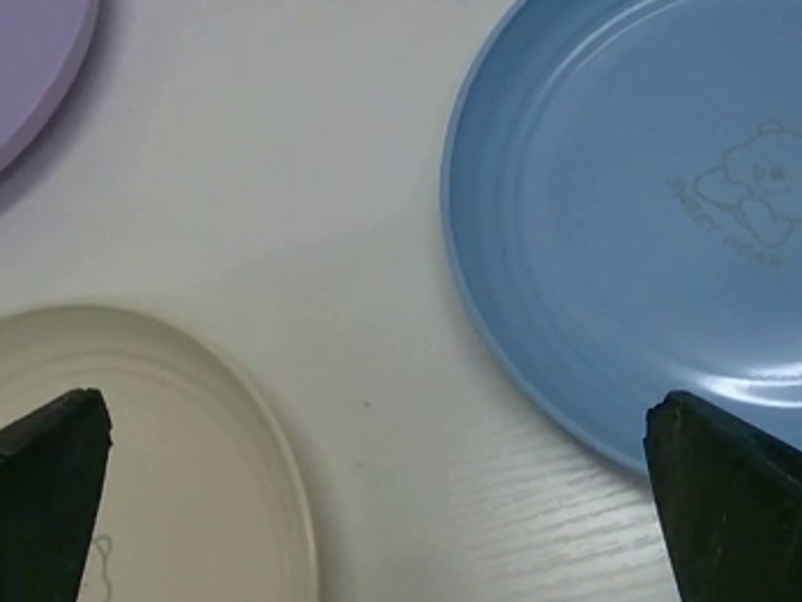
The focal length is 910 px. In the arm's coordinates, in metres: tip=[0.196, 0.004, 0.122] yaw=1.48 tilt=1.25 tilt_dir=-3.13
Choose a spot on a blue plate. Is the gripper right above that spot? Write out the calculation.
Blue plate: at (780, 151)
Going straight down, the gripper lands at: (515, 512)
Offset right in the image ≈ 0.091 m
Offset up in the image ≈ 0.105 m
Image right, in the arm's axes = (cos(yaw), sin(yaw)) = (cos(1.48), sin(1.48)) = (0.091, 0.996)
Image up, in the arm's axes = (-sin(yaw), cos(yaw)) = (-0.996, 0.091)
Move = offset right × image right + offset up × image up = 0.091 × (0.091, 0.996) + 0.105 × (-0.996, 0.091) = (-0.096, 0.100) m
Target = tip + move = (0.196, 0.004) + (-0.096, 0.100) = (0.100, 0.104) m
Length of the move = √((-0.096)² + 0.100²) = 0.139 m
Lined up (within 0.02 m)? 0.139 ≥ 0.02, so no
